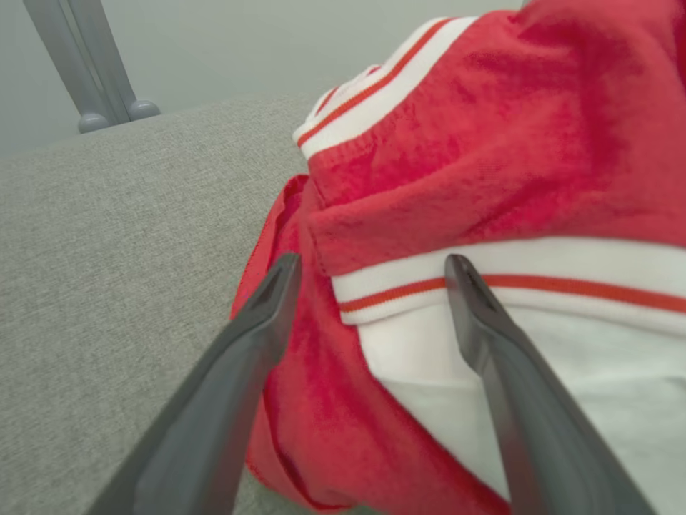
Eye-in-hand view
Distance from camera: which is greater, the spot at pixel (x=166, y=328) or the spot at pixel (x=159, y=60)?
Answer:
I think the spot at pixel (x=159, y=60).
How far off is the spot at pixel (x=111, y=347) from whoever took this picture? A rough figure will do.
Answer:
Around 14 centimeters.
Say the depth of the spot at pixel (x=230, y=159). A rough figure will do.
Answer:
Roughly 22 centimeters.
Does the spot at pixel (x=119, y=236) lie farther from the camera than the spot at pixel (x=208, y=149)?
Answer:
No
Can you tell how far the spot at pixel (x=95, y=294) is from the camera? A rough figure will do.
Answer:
It's roughly 15 centimeters from the lens.
